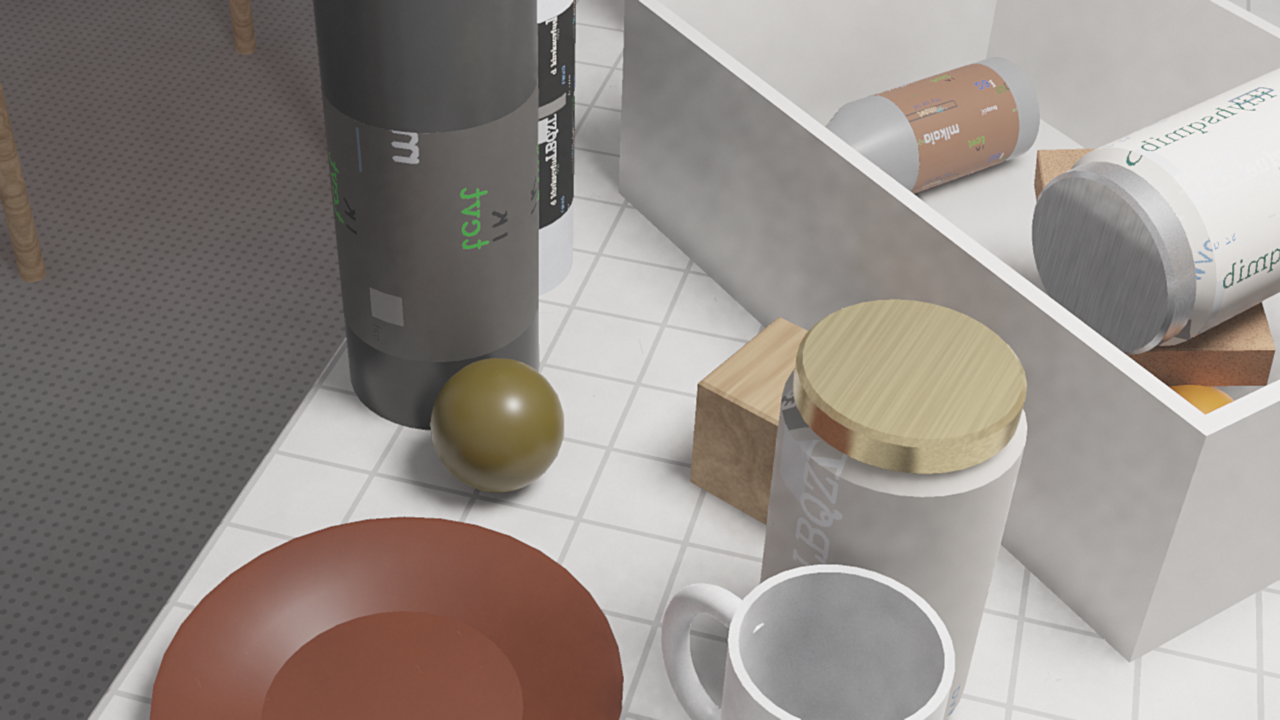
Comparing how far the ball at (497,425) and the mug at (815,649) are from the camera, the farther is the ball.
In camera coordinates, the jar at (1169,222) has a depth of 619 mm.
The camera's distance to the surface at (1179,273) comes out to 619 mm.
The real-world distance between the jar at (1169,222) and the mug at (815,649) is approximately 211 mm.
